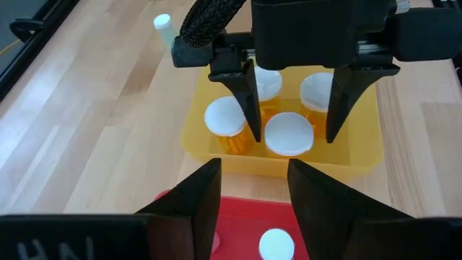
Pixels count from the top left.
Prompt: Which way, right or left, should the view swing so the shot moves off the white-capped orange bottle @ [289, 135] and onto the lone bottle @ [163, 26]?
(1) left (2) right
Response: (1) left

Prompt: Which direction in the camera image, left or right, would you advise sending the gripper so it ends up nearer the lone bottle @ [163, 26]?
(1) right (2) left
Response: (2) left

